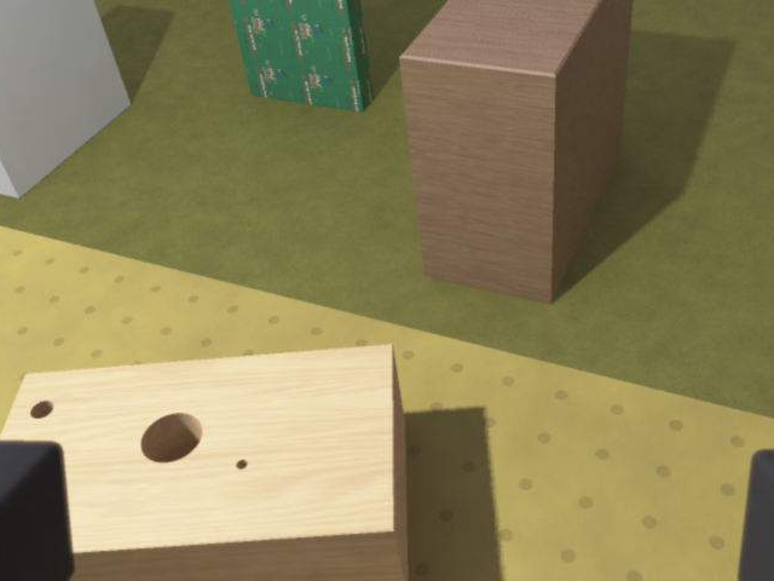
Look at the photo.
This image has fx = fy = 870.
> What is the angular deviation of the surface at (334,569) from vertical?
about 0 degrees
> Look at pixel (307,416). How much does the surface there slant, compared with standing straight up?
about 90 degrees
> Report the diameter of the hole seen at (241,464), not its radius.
about 5 mm
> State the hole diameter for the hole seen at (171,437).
about 28 mm
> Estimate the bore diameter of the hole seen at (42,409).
about 11 mm
